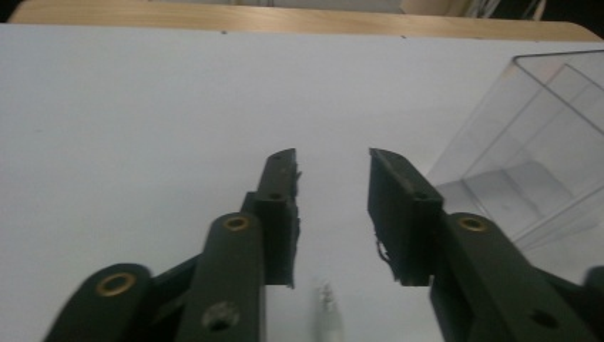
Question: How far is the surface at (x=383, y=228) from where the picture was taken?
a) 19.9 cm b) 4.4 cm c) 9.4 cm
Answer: c

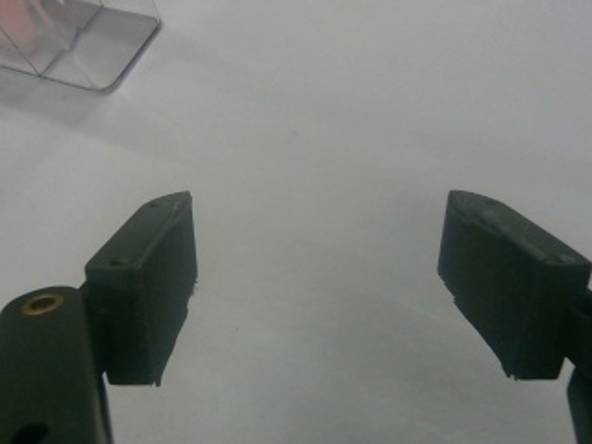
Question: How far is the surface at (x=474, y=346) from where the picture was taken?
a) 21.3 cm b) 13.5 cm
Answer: b

